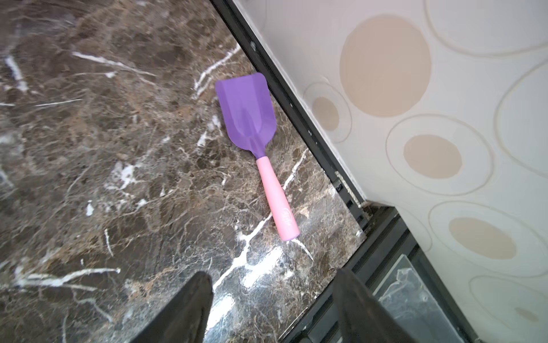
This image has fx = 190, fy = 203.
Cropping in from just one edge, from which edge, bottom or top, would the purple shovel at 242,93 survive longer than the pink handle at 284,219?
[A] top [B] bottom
[B] bottom
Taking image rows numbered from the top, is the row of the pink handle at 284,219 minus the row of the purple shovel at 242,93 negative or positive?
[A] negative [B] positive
[B] positive
